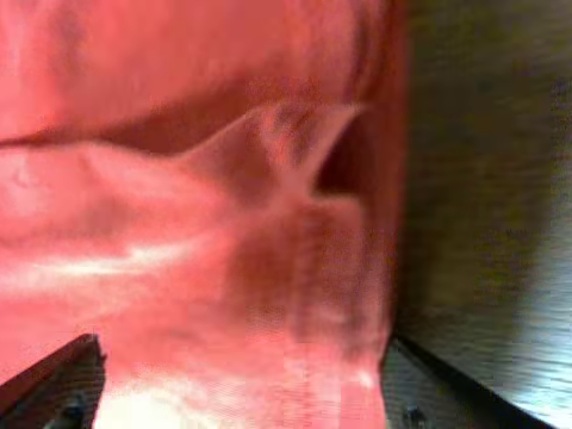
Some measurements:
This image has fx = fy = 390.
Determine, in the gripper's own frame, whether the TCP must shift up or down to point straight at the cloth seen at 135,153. up
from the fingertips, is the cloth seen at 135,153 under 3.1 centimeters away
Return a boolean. false
